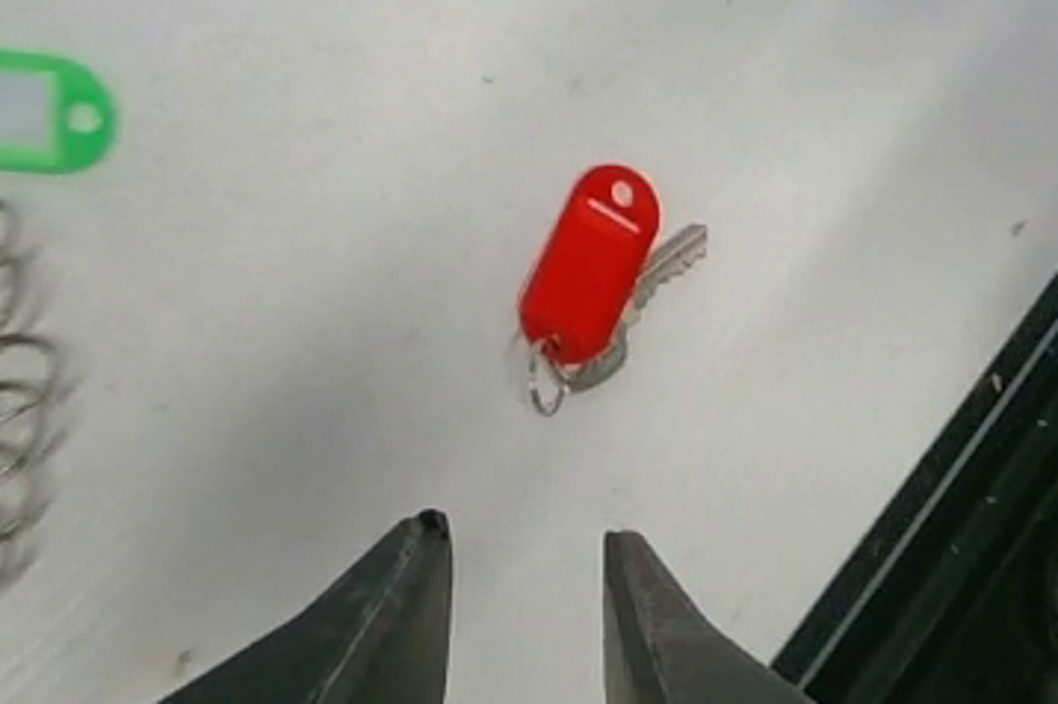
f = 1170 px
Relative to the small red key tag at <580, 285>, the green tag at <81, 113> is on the left in the image.
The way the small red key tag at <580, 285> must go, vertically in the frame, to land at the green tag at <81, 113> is up.
